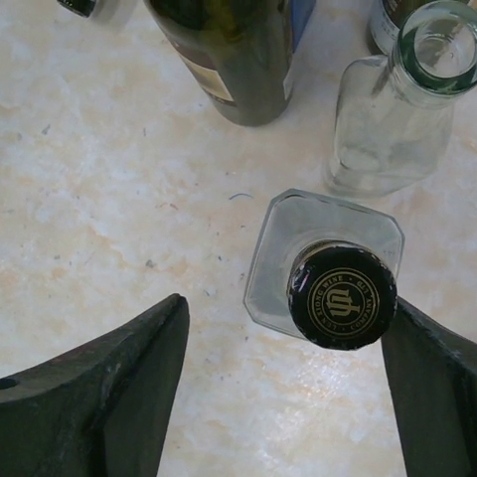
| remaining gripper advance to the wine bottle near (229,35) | 13.3 centimetres |
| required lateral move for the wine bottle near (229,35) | left |
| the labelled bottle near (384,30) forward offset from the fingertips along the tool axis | 24.5 centimetres |
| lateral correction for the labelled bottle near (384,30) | right 7.1 centimetres |
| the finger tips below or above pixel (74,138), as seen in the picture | below |
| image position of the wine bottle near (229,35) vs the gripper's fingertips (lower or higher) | higher |
